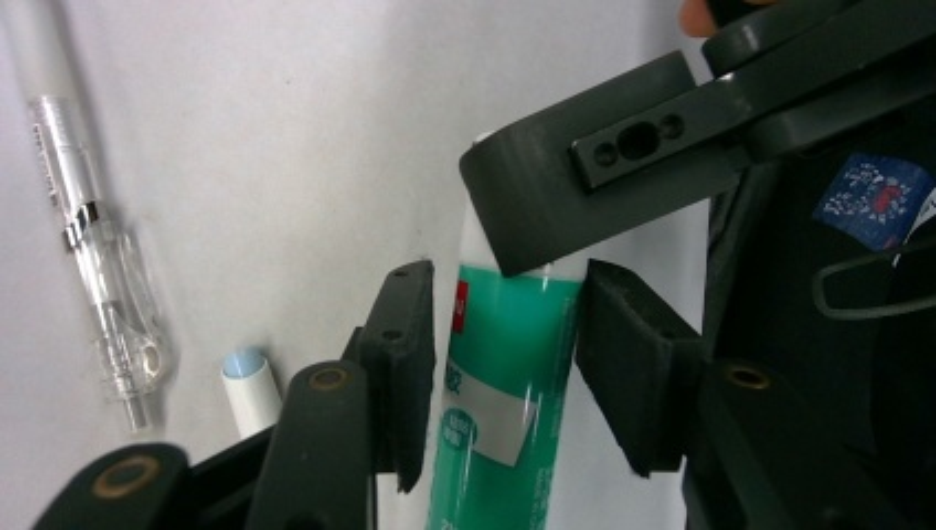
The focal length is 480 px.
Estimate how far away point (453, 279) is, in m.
0.158
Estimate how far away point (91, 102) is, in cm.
14.4
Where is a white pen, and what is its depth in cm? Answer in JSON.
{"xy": [129, 336], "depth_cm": 13.8}
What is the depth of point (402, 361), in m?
0.071
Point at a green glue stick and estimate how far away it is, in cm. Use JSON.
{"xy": [511, 341], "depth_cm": 8.6}
